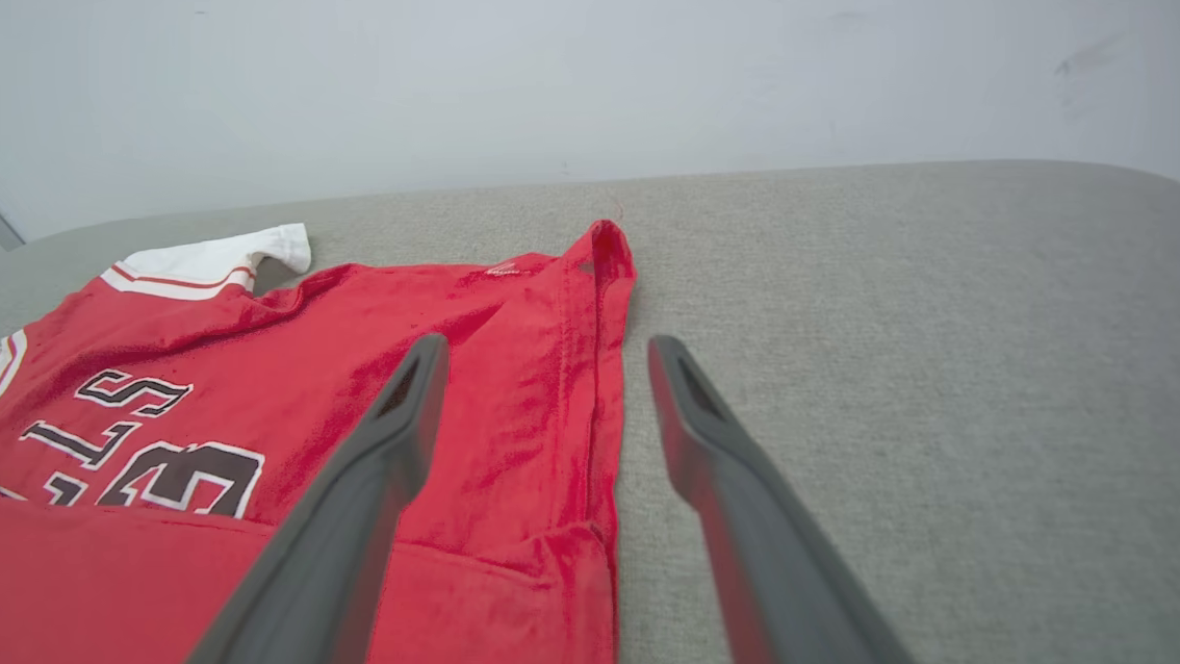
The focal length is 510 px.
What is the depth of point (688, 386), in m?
0.09
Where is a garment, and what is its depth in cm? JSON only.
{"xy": [162, 408], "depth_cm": 25.8}
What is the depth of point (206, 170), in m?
0.68
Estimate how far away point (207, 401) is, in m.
0.26
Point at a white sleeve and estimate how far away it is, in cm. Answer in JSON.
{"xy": [185, 273], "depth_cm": 34.9}
